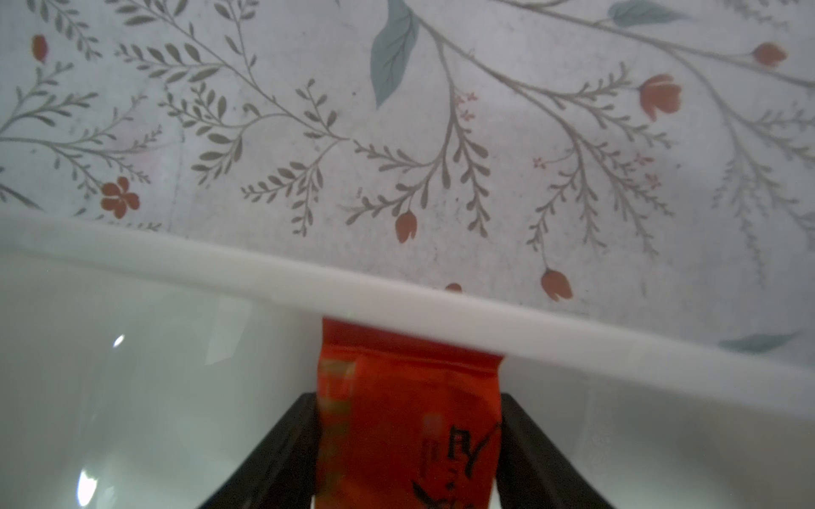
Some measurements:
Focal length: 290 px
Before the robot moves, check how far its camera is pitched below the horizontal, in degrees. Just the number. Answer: 88
